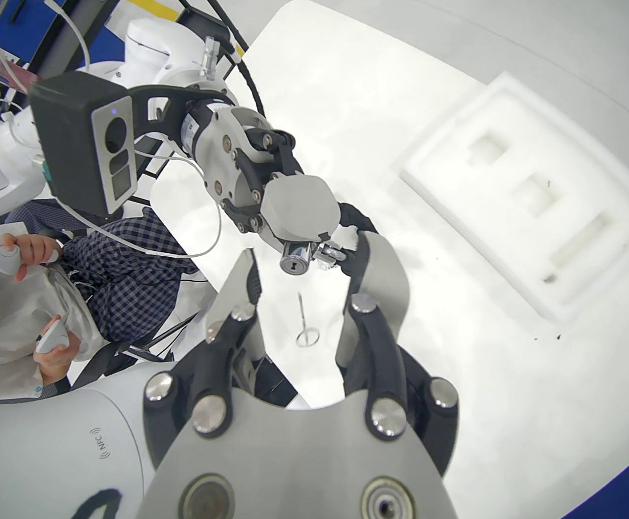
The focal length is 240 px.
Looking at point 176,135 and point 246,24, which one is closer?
point 176,135

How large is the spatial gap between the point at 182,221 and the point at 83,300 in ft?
1.368

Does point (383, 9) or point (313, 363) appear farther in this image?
point (383, 9)

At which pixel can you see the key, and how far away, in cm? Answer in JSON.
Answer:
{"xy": [303, 315], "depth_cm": 44.5}

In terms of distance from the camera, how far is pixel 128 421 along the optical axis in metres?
0.299

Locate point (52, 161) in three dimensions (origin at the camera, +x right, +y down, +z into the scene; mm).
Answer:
(-137, -51, 108)

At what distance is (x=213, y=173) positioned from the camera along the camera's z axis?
18.8cm

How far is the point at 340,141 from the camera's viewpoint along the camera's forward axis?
1.426 feet

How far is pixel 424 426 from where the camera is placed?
63 millimetres

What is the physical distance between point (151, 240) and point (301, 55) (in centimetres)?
55.4

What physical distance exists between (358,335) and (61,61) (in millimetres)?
1151

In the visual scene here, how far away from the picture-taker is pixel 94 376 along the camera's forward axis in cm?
58.7

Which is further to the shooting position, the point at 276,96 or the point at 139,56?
the point at 276,96

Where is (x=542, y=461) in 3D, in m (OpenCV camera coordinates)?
(0.340, 0.300, 0.324)

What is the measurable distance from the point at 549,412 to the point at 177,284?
912 millimetres

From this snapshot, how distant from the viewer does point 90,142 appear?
9.9 centimetres

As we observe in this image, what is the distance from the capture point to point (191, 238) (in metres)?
0.532

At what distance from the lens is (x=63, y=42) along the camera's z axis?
621 millimetres
